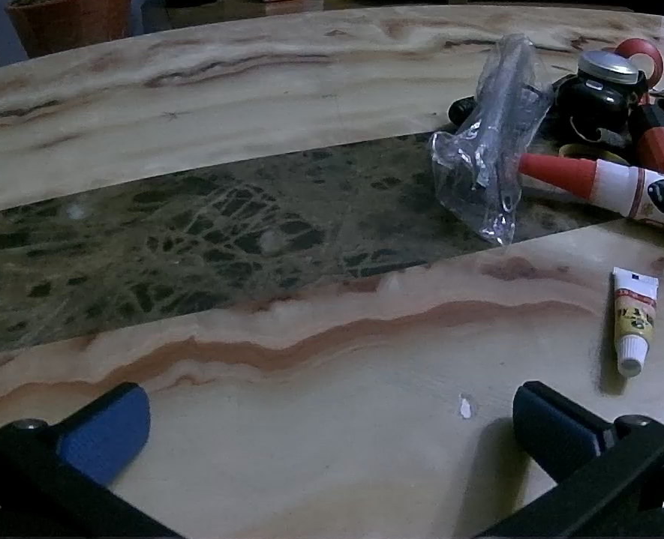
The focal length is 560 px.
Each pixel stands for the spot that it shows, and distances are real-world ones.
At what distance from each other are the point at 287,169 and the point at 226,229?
55 millimetres

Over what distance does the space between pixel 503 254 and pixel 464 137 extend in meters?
0.052

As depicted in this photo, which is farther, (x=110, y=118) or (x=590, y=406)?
(x=110, y=118)

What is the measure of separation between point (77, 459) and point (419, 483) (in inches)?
3.41

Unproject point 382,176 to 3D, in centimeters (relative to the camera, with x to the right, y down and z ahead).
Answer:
(2.4, -4.4, 26.2)

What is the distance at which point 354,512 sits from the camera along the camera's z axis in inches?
5.29

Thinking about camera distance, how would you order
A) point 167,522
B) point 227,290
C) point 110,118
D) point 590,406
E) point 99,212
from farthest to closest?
1. point 110,118
2. point 99,212
3. point 227,290
4. point 590,406
5. point 167,522

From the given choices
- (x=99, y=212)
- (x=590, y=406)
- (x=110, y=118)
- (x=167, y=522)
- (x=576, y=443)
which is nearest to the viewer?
(x=576, y=443)

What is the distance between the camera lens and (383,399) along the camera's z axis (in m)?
0.163

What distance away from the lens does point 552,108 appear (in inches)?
12.31

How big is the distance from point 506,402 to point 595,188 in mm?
123

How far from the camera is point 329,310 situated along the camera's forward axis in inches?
7.58

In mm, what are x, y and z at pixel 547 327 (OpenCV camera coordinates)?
(75, 21, 184)

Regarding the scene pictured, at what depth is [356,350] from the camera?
0.178 metres

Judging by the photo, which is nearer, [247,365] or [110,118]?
[247,365]

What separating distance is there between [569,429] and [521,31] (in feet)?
1.539

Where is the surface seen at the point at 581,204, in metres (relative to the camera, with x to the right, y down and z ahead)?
(0.117, -0.030, 0.243)

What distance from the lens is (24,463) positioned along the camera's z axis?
0.079 meters

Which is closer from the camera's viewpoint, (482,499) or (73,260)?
(482,499)

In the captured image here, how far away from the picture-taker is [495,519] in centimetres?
13.1

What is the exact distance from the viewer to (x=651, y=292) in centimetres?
18.7

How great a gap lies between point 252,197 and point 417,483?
0.152m

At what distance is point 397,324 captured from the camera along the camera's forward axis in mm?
187
